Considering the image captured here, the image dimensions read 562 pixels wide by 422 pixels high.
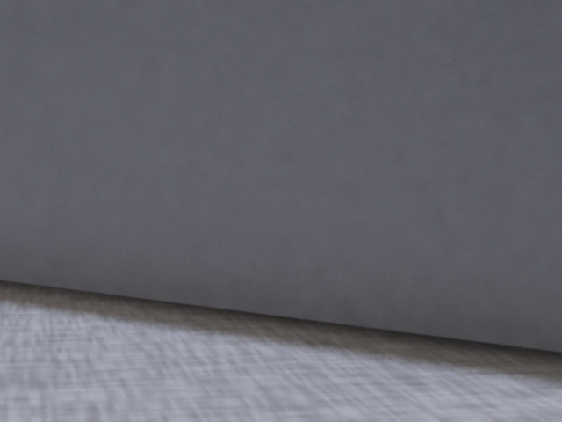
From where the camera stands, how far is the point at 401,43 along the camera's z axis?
0.287m

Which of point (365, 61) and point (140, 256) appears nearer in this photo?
point (365, 61)

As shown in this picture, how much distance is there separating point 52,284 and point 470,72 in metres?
0.154

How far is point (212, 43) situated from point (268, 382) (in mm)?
115

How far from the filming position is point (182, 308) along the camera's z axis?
1.102 feet

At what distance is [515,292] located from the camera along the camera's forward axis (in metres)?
0.273

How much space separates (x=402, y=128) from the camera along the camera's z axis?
11.32 inches

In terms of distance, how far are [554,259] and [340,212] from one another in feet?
0.192

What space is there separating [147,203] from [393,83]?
8.7cm

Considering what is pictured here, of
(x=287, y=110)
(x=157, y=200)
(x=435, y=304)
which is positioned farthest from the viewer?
(x=157, y=200)

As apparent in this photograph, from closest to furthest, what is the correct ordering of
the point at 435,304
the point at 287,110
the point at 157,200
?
the point at 435,304 → the point at 287,110 → the point at 157,200

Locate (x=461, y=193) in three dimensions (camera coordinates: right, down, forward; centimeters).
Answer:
(4.3, -0.4, 27.9)

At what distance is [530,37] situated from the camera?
0.877 feet

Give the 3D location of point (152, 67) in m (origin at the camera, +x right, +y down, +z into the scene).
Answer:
(-0.037, -0.041, 0.333)

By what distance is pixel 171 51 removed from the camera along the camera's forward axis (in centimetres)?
32.8

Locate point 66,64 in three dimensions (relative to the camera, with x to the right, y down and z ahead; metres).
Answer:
(-0.065, -0.044, 0.352)

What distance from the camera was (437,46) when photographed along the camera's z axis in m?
0.281

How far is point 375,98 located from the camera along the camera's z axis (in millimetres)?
292

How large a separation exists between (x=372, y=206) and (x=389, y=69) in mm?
35

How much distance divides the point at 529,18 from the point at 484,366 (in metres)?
0.080

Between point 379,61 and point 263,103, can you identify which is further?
point 263,103

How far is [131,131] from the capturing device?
1.111ft

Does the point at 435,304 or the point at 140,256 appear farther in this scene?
the point at 140,256
